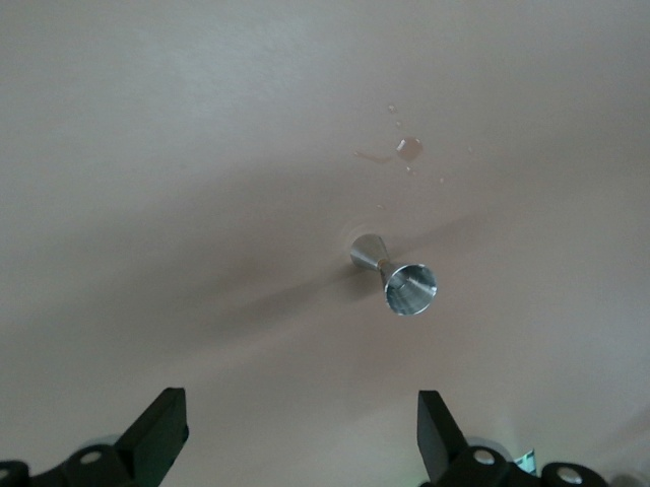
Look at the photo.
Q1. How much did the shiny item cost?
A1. The photo can't tell me that.

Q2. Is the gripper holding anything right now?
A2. No, its black fingers are open with nothing between them.

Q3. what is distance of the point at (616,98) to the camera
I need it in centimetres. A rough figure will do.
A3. Around 47 centimeters.

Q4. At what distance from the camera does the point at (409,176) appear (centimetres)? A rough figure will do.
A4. Around 43 centimeters.

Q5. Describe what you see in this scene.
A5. A metal double-ended jigger lies on its side on a plain, pale surface. Just beyond it is a small spill of liquid with a few scattered droplets. Two black gripper fingers show at the bottom of the view, and soft shadows stretch across the surface.

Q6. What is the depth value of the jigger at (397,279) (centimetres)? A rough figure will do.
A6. Around 36 centimeters.

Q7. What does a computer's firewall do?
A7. Filters network traffic to block unwanted connections.

